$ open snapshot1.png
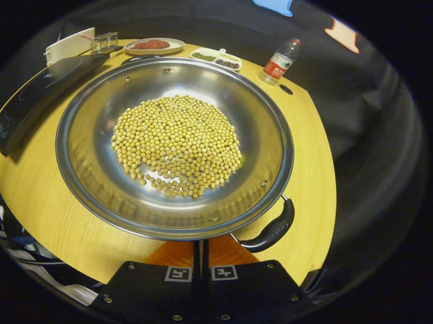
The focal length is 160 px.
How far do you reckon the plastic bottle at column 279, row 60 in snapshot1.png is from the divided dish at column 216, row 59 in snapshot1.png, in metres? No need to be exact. ~0.19 m
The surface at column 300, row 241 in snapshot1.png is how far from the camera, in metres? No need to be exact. ~0.18 m
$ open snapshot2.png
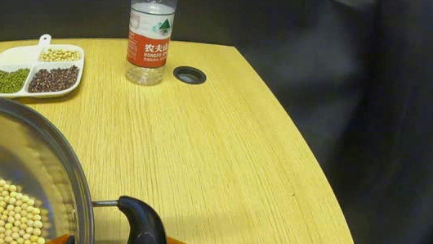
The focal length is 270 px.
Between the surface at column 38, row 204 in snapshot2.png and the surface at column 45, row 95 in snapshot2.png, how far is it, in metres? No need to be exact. ~0.20 m
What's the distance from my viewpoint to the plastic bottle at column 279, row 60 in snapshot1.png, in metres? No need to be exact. ~0.31 m
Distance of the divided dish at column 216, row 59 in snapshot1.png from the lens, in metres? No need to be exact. ~0.36 m
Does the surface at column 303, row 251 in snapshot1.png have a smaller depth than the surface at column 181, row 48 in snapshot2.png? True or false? true
